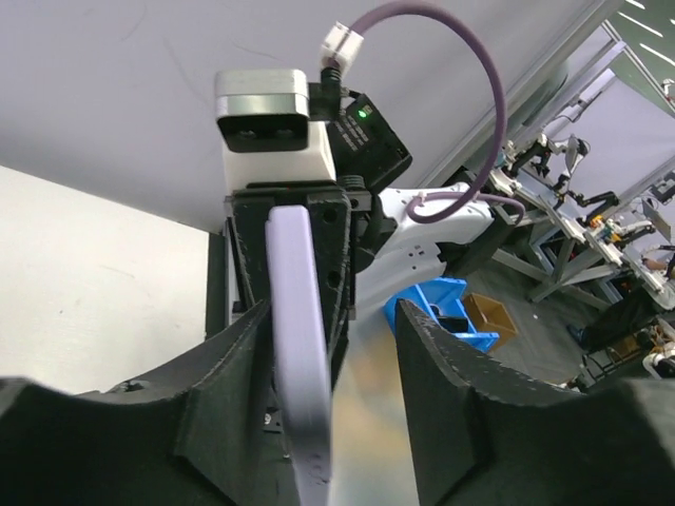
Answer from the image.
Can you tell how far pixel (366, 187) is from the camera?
0.296 m.
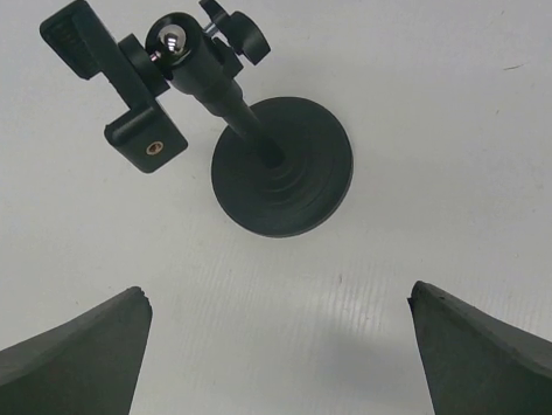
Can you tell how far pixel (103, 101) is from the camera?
0.429 m.
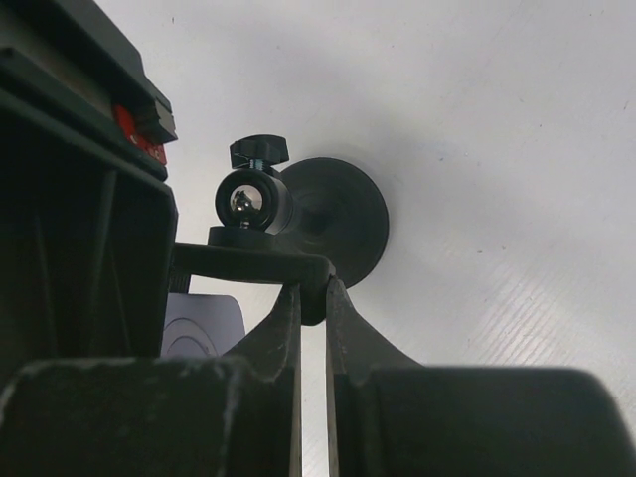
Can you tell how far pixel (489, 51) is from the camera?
0.299 m.
